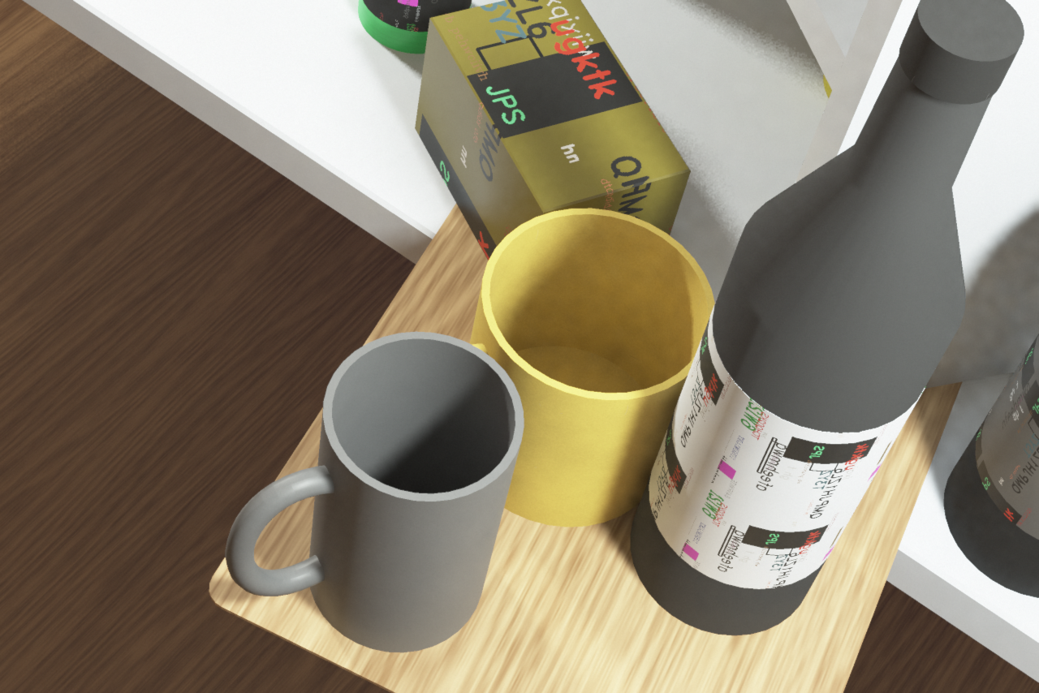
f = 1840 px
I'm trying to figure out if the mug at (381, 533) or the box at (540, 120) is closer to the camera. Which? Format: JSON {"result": "mug"}
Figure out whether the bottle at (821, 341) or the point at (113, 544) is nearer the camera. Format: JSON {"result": "bottle at (821, 341)"}
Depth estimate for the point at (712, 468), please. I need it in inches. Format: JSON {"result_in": 25.4}
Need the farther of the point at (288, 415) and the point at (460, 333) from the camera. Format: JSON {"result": "point at (288, 415)"}
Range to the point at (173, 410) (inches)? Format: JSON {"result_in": 64.2}
